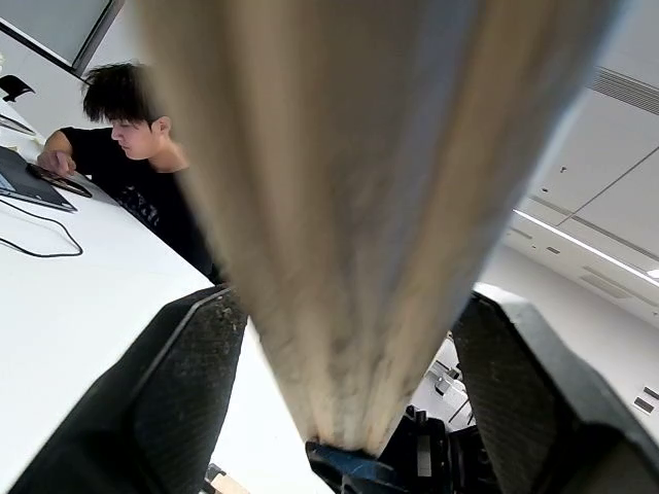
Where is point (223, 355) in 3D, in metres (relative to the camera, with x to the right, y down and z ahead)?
(-0.028, 0.022, 0.076)

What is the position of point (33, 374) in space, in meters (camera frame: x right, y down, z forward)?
(-0.313, 0.111, 0.317)

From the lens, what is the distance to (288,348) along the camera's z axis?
81 mm

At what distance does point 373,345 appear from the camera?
0.077m

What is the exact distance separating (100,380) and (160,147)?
0.978 m

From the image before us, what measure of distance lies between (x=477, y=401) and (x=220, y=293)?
0.216ft

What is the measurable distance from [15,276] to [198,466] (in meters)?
0.546

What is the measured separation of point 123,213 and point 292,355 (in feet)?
3.446

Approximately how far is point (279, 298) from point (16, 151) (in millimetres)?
1171

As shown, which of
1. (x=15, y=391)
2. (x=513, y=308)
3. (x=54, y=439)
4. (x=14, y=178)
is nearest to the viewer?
(x=54, y=439)

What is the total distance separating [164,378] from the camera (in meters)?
0.057

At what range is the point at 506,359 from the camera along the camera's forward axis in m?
0.063

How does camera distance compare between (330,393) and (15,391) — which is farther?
(15,391)

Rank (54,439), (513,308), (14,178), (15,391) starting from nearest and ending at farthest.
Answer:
(54,439)
(513,308)
(15,391)
(14,178)

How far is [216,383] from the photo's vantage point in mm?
74

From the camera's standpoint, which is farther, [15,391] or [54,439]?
[15,391]

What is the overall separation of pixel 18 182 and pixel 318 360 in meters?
0.904

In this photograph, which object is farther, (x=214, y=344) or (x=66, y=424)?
(x=214, y=344)

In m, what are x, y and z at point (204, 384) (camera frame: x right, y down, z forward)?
(-0.030, 0.026, 0.069)

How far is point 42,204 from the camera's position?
2.151 ft

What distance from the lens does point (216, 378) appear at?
0.074 m

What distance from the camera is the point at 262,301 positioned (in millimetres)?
76

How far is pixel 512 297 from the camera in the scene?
0.070 m
